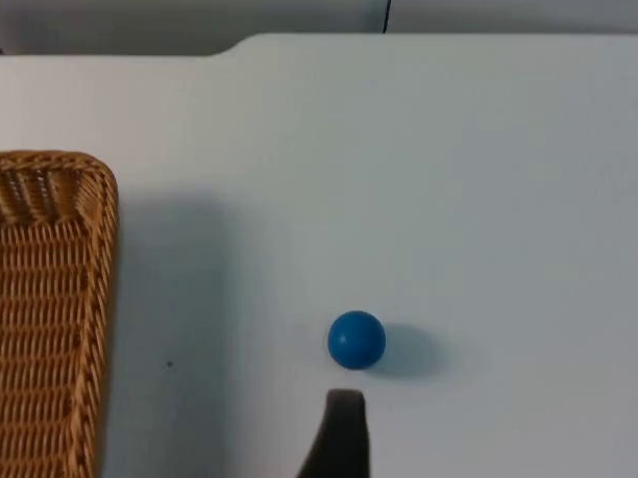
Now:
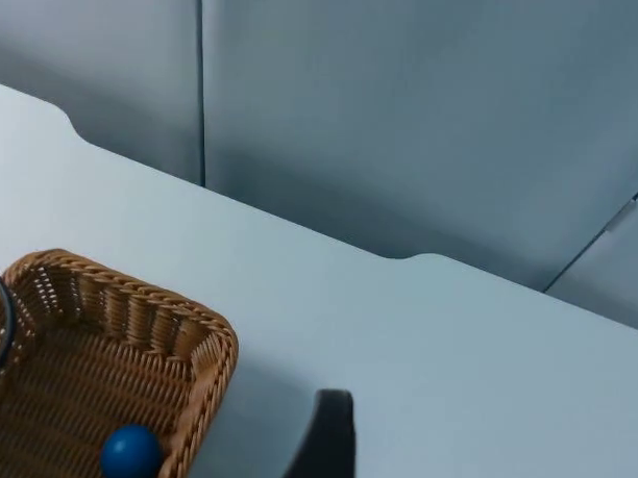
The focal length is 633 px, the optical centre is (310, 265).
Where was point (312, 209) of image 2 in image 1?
[130, 44]
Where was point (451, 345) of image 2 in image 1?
[301, 112]
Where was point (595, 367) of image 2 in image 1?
[447, 78]
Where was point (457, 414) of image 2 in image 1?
[324, 173]
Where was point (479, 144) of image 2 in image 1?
out of view
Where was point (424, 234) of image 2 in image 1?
[248, 21]
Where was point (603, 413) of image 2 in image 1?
[465, 118]
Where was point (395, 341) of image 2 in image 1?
[243, 129]
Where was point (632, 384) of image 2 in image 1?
[487, 81]
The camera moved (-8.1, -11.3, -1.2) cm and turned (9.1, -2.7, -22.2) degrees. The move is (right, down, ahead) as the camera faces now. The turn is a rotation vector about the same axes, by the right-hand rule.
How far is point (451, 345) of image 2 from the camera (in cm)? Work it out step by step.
In image 1: (301, 112)
Lens distortion: small
Without the rotation = (301, 112) rotated by (-9.1, 2.7, 22.2) degrees = (368, 226)
Shift in y = 226 − 345 = -119 px
Pixels from centre = 226 − 265 = -39 px
Depth = (focal length × move down − pixels from centre × move ahead) ÷ shift = (633 × (-11.3) − (-39) × (-1.2)) ÷ (-119) = (-7152.9 − 46.8) ÷ (-119) = -7199.7 ÷ (-119) = 60.5 cm
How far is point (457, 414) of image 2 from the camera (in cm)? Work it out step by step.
In image 1: (324, 173)
Lens distortion: small
Without the rotation = (324, 173) rotated by (-9.1, 2.7, 22.2) degrees = (367, 289)
Shift in y = 289 − 414 = -125 px
Pixels from centre = 289 − 265 = 24 px
Depth = (focal length × move down − pixels from centre × move ahead) ÷ shift = (633 × (-11.3) − 24 × (-1.2)) ÷ (-125) = (-7152.9 − (-28.8)) ÷ (-125) = -7124.1 ÷ (-125) = 57.0 cm
